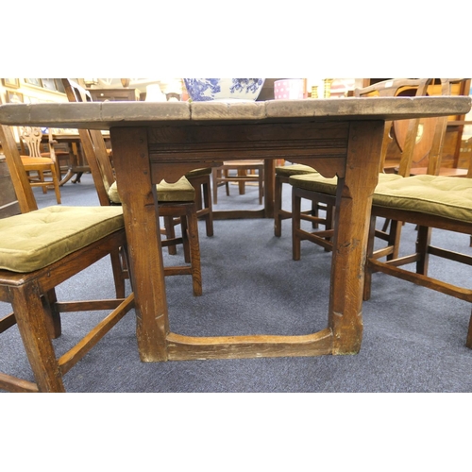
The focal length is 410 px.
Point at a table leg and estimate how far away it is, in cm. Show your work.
Pixel: (353, 233)
Edges: (340, 352), (364, 122)
Size in the image = √((364 - 340)² + (352 - 122)²) = 231 px
Real size ≈ 67.6 cm
Distance from the camera = focal length · real size / size in the image = 410 · 67.6 / 231 = 120.0 cm
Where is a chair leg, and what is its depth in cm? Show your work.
Pixel: (37, 338)
Edges: (22, 286), (52, 391)
Size in the image = √((52 - 22)² + (391 - 286)²) = 109 px
Real size ≈ 27.4 cm
Distance from the camera = focal length · real size / size in the image = 410 · 27.4 / 109 = 103.1 cm
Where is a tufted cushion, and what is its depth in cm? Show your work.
Pixel: (328, 182)
Edges: (290, 183), (402, 177)
Size in the image = √((402 - 290)² + (183 - 177)²) = 112 px
Real size ≈ 46.8 cm
Distance from the camera = focal length · real size / size in the image = 410 · 46.8 / 112 = 171.3 cm
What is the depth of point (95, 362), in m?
1.317
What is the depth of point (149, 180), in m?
1.139
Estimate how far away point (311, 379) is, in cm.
122.4
